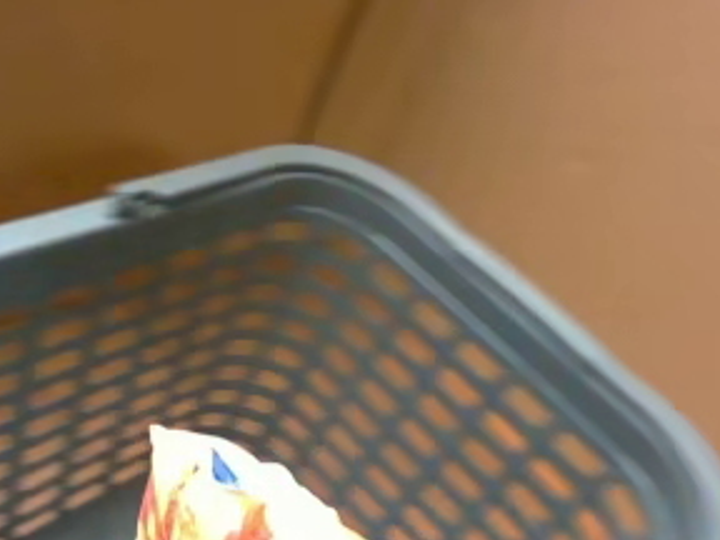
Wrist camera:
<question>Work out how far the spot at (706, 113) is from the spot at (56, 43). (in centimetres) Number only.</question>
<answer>45.6</answer>
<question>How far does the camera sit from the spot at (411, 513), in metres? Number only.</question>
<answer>0.513</answer>
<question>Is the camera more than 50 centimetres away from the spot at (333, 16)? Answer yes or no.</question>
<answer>Yes.</answer>
